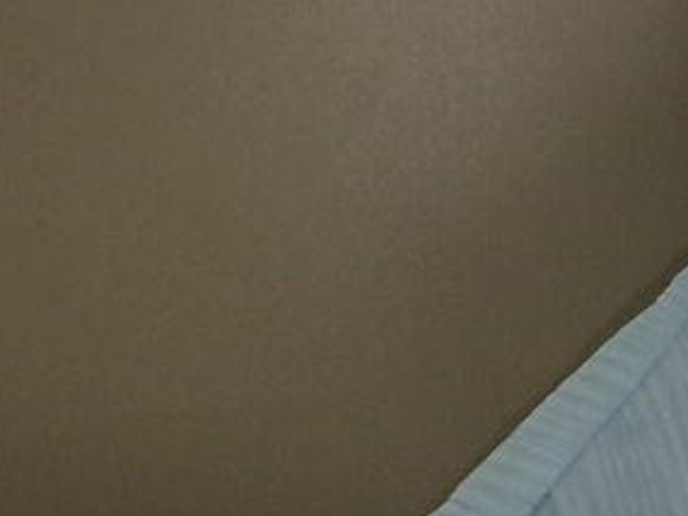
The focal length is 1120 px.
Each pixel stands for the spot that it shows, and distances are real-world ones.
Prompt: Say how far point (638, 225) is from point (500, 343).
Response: about 0.05 meters

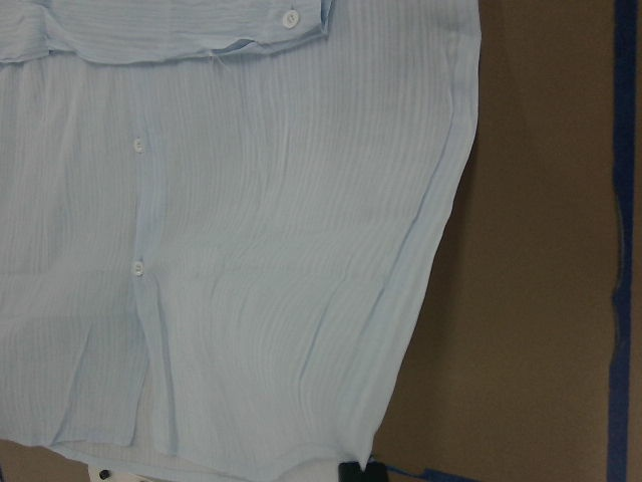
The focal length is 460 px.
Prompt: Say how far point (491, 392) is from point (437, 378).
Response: about 0.04 meters

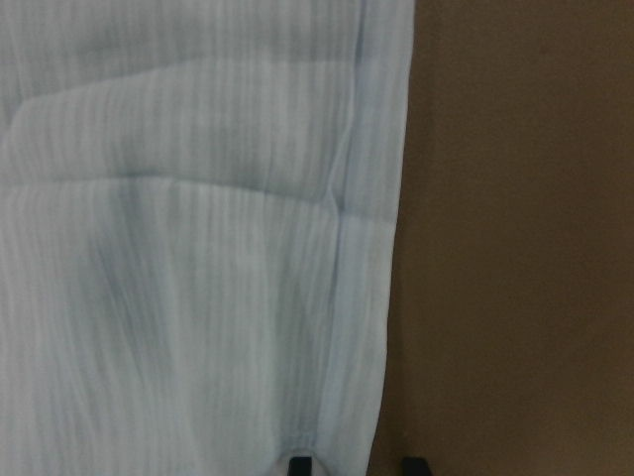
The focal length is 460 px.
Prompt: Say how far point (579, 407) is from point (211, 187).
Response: about 0.13 meters

